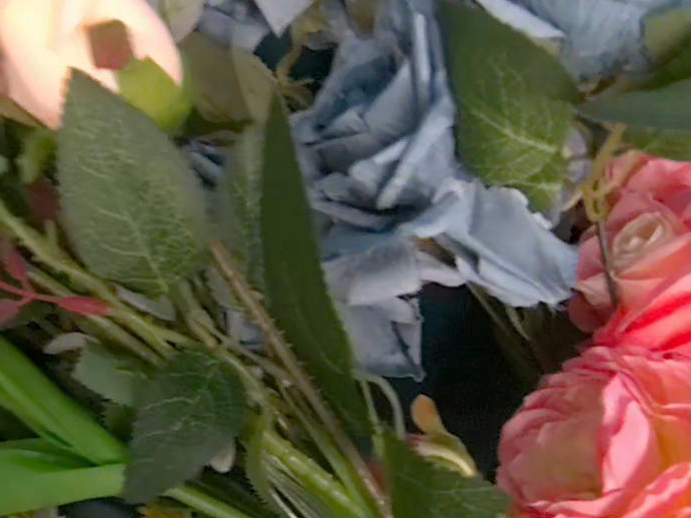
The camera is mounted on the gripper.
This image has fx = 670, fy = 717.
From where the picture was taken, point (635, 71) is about 187 millimetres away.
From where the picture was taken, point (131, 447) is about 169 millimetres away.
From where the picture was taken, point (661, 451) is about 197 millimetres away.
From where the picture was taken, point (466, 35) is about 185 millimetres away.
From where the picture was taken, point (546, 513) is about 200 millimetres away.
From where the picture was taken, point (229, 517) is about 186 millimetres away.
